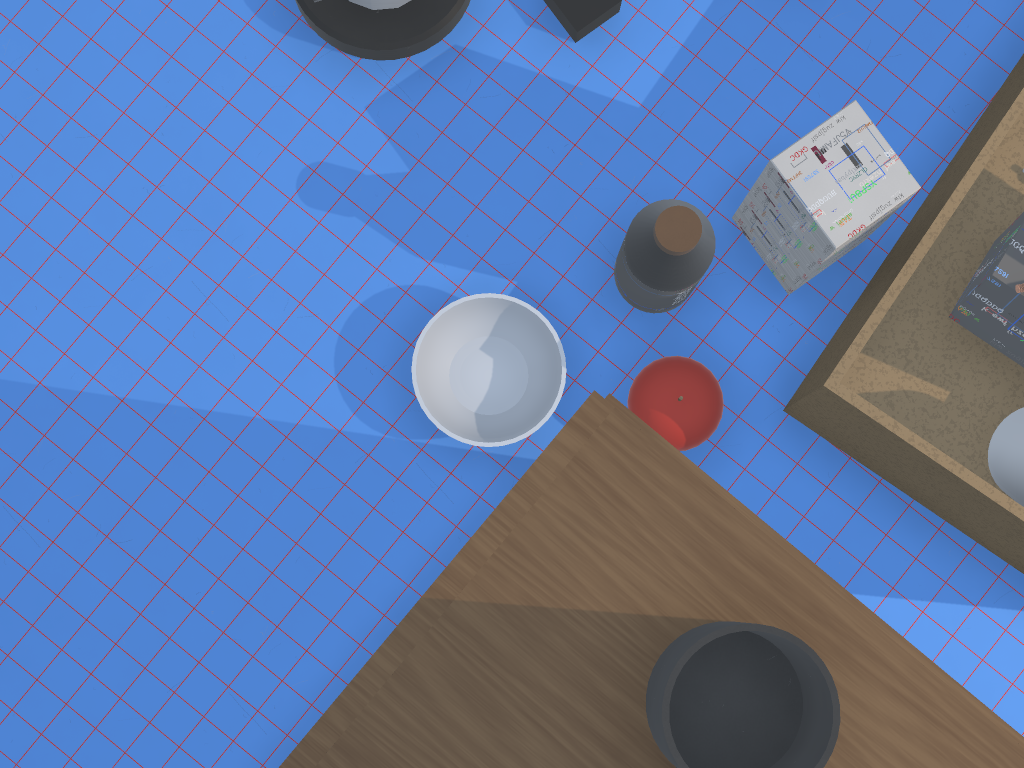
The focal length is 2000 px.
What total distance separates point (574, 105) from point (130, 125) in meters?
0.322

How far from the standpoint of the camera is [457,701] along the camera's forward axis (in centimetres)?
91.3

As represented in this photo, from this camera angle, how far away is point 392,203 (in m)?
1.443

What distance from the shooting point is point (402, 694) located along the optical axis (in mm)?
913

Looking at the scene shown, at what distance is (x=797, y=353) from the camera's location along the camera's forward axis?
1436mm

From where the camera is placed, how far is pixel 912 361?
4.705 ft

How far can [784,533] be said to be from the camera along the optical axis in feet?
4.667

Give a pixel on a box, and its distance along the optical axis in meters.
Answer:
(823, 197), 1.252 meters

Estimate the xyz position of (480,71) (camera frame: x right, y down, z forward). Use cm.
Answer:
(-2.3, -22.8, 145.5)

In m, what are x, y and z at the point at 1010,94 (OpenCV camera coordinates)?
(0.335, -0.195, 1.344)

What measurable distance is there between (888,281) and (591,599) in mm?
467

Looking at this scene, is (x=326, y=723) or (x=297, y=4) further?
(x=297, y=4)

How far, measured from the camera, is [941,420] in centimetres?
143.0

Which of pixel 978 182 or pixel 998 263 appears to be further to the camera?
pixel 978 182

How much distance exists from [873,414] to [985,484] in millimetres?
83

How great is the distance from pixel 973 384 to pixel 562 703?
62.1 cm

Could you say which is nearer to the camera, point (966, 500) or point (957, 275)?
point (966, 500)

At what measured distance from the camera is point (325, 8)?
142.2cm
